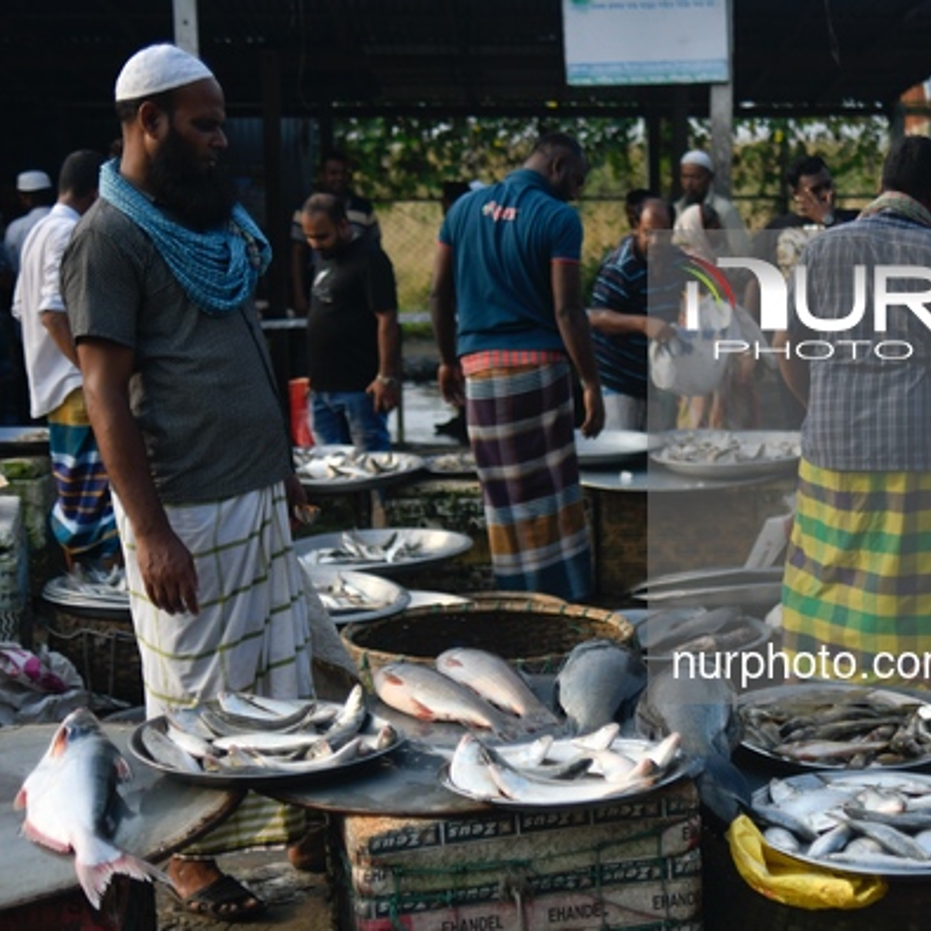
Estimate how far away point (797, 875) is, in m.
2.635
